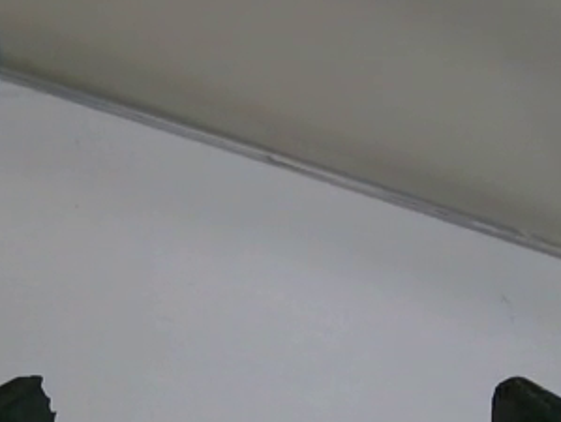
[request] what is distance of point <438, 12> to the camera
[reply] around 0.824 m
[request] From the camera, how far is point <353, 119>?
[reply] around 0.915 m
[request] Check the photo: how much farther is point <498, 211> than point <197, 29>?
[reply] around 0.213 m
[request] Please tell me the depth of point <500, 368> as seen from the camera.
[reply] around 0.809 m
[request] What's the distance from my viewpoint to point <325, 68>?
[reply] around 0.864 m
